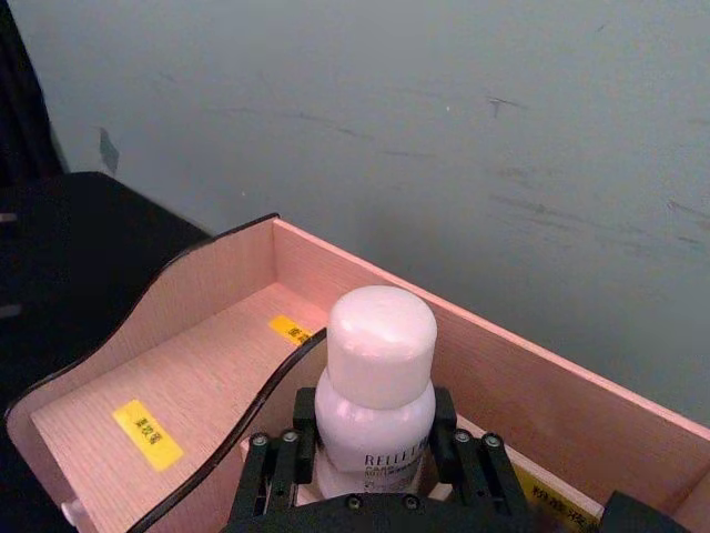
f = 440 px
real distance the point at 66,82 to the point at 239,396	68.3 centimeters
line length the point at 119,92 to the point at 557,126	56.1 centimeters
real distance the point at 368,268 to the point at 204,508	14.8 centimeters
z offset the point at 66,82 from the point at 119,92	10.0 centimeters
the point at 557,126 vs the point at 204,508 closest	the point at 204,508
depth to the point at 368,268	26.2 centimeters
distance camera to the point at 545,315	30.5 centimeters
